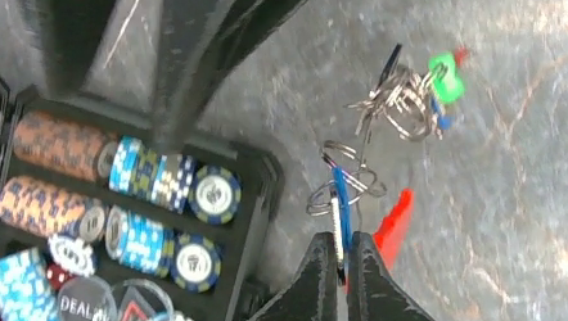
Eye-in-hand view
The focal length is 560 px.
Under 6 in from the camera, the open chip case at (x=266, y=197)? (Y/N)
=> N
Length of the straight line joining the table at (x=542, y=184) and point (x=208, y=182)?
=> 9.5 in
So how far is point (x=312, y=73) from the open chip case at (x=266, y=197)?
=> 4.1 in
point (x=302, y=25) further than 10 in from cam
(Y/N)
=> Y
